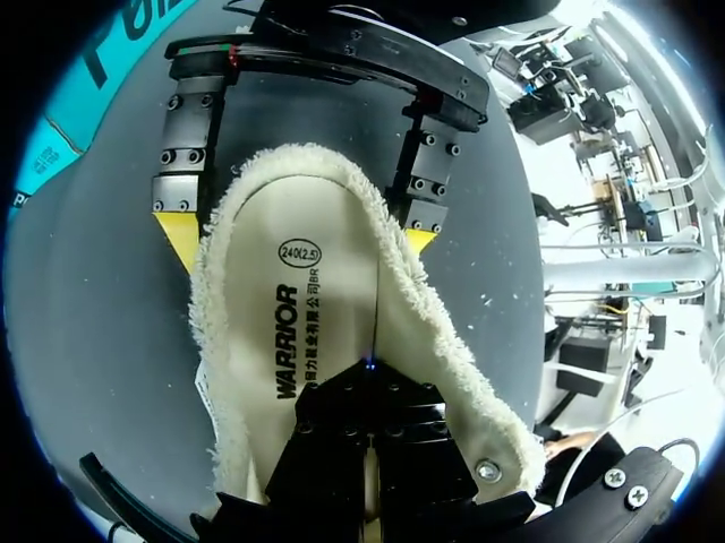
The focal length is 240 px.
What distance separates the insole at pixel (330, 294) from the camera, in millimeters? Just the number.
95
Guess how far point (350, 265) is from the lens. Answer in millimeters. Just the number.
96
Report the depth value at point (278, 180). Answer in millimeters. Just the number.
80
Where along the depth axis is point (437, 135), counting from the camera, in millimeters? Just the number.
86
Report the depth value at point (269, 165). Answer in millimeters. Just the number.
72
